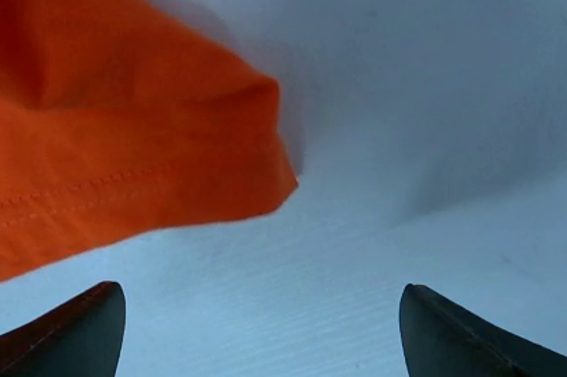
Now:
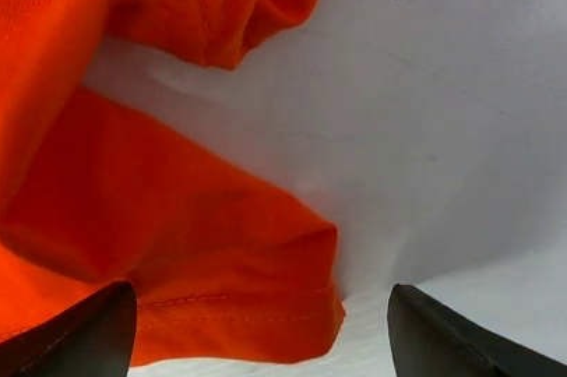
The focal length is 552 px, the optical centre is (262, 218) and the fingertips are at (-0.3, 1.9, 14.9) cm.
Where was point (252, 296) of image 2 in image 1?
[199, 157]
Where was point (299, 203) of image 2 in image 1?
[237, 57]
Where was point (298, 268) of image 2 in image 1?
[242, 123]
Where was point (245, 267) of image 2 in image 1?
[187, 122]
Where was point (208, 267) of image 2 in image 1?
[152, 122]
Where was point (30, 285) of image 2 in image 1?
out of view
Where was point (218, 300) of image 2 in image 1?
[168, 164]
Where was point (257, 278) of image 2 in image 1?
[201, 136]
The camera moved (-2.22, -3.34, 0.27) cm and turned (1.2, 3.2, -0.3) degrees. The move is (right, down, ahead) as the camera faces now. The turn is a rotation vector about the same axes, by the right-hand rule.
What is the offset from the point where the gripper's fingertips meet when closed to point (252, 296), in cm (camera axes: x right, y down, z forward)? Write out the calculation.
Match in image 1: (199, 157)
Lens distortion: small
Corrected for the turn = (199, 157) rotated by (-1.2, -3.2, 0.3) degrees = (168, 168)
Disparity in y = 168 - 296 = -128 px
Pixels from centre = 168 - 218 = -50 px
Depth = (focal length × move down - pixels from centre × move ahead) / disparity = (552 × (-3.34) - (-50) × 0.27) / (-128) = (-1843.68 - (-13.5)) / (-128) = -1830.18 / (-128) = 14.3 cm
Right of the camera = (x - centre x) × depth / focal length = (252 - 262) × 14.3 / 552 = -0.3 cm
Down from the camera = (y - centre y) × depth / focal length = (296 - 218) × 14.3 / 552 = 2.0 cm
Offset = (right, down, depth) - fingertips = (-0.3, 2.0, 14.3) - (-0.3, 1.9, 14.9) = (0.0, 0.1, -0.6) cm
Is that point where the fingertips would close? yes
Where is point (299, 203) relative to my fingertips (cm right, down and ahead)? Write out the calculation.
Match in image 1: (237, 57)
Lens distortion: small
Corrected for the turn = (237, 57) rotated by (-1.2, -3.2, 0.3) degrees = (207, 69)
Disparity in y = 69 - 203 = -134 px
Pixels from centre = 69 - 218 = -149 px
Depth = (focal length × move down - pixels from centre × move ahead) / disparity = (552 × (-3.34) - (-149) × 0.27) / (-134) = (-1843.68 - (-40.23)) / (-134) = -1803.45 / (-134) = 13.5 cm
Right of the camera = (x - centre x) × depth / focal length = (299 - 262) × 13.5 / 552 = 0.9 cm
Down from the camera = (y - centre y) × depth / focal length = (203 - 218) × 13.5 / 552 = -0.4 cm
Offset = (right, down, depth) - fingertips = (0.9, -0.4, 13.5) - (-0.3, 1.9, 14.9) = (1.2, -2.3, -1.4) cm
Is that point where the fingertips would close? no
